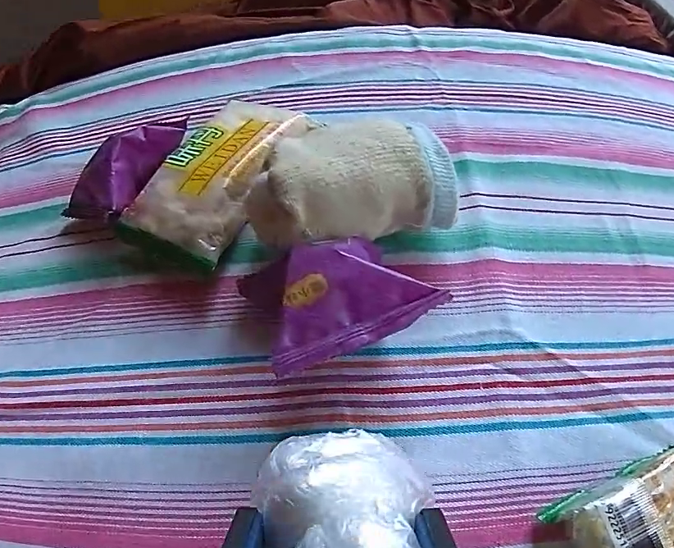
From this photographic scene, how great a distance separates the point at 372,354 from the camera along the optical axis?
6.87 inches

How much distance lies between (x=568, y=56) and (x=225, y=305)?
0.29 m

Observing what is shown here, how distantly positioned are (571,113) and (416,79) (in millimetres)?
92

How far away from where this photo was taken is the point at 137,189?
206mm

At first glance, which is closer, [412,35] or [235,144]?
[235,144]

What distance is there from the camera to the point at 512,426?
0.15 meters

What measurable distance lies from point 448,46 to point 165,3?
2.098ft

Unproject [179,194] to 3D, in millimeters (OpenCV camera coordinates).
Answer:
(-64, -35, 200)

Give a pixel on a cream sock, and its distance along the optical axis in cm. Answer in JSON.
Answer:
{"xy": [357, 184], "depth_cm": 17.4}

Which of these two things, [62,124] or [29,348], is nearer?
[29,348]

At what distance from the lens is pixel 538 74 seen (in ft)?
0.95

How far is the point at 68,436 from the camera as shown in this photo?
16.0cm

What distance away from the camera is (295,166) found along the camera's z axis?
17.5 cm

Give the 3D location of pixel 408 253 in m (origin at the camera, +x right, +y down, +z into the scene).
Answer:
(0.029, -0.009, 0.202)

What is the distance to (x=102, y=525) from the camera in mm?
139

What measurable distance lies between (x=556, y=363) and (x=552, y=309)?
2.4 centimetres

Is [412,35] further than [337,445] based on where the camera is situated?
Yes

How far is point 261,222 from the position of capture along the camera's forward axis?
17.9 centimetres
